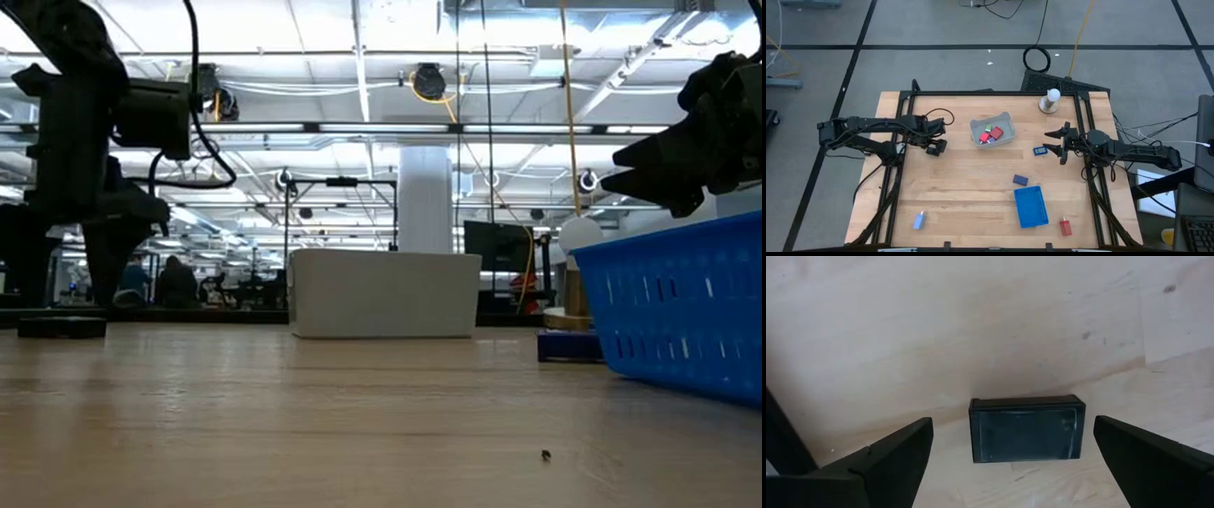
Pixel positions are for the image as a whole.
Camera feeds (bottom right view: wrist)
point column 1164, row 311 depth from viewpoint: 121mm
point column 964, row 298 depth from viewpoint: 118mm
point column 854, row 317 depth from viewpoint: 120mm
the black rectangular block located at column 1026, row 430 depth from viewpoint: 125mm
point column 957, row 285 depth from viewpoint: 116mm
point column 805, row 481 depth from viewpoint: 43mm
